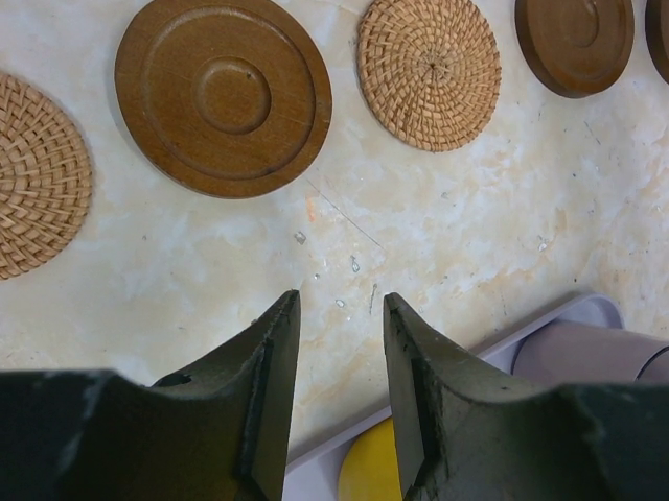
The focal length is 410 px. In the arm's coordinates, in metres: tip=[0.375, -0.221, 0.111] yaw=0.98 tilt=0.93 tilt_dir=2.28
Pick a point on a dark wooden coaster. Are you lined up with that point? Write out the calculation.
Dark wooden coaster: pixel (653, 26)
Where the gripper would land, going straight down: (289, 286)
Error right in the picture: about 0.299 m
Error up in the picture: about 0.204 m
Picture right, in the arm's axes = (cos(yaw), sin(yaw)) = (cos(0.98), sin(0.98)) = (0.557, 0.830)
Picture up, in the arm's axes = (-sin(yaw), cos(yaw)) = (-0.830, 0.557)
Move = error right * picture right + error up * picture up = 0.299 * (0.557, 0.830) + 0.204 * (-0.830, 0.557) = (-0.003, 0.362) m
Goal = tip + move = (0.375, -0.221) + (-0.003, 0.362) = (0.372, 0.141) m
Length of the move = sqrt((-0.003)^2 + 0.362^2) = 0.362 m
Lined up (within 0.02 m)? 0.362 >= 0.02, so no
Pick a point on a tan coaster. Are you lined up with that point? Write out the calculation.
Tan coaster: pixel (429, 56)
Where the gripper would land, going straight down: (289, 286)
Error right in the picture: about 0.088 m
Error up in the picture: about 0.144 m
Picture right, in the arm's axes = (cos(yaw), sin(yaw)) = (cos(0.98), sin(0.98)) = (0.557, 0.830)
Picture up, in the arm's axes = (-sin(yaw), cos(yaw)) = (-0.830, 0.557)
Move = error right * picture right + error up * picture up = 0.088 * (0.557, 0.830) + 0.144 * (-0.830, 0.557) = (-0.071, 0.153) m
Goal = tip + move = (0.375, -0.221) + (-0.071, 0.153) = (0.304, -0.068) m
Length of the move = sqrt((-0.071)^2 + 0.153^2) = 0.169 m
Lined up (within 0.02 m)? 0.169 >= 0.02, so no
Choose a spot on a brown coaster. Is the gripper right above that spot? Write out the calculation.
Brown coaster: pixel (224, 93)
Where the gripper would land, going straight down: (289, 286)
Error right in the picture: about -0.037 m
Error up in the picture: about 0.104 m
Picture right, in the arm's axes = (cos(yaw), sin(yaw)) = (cos(0.98), sin(0.98)) = (0.557, 0.830)
Picture up, in the arm's axes = (-sin(yaw), cos(yaw)) = (-0.830, 0.557)
Move = error right * picture right + error up * picture up = -0.037 * (0.557, 0.830) + 0.104 * (-0.830, 0.557) = (-0.107, 0.027) m
Goal = tip + move = (0.375, -0.221) + (-0.107, 0.027) = (0.268, -0.194) m
Length of the move = sqrt((-0.107)^2 + 0.027^2) = 0.110 m
Lined up (within 0.02 m)? 0.110 >= 0.02, so no
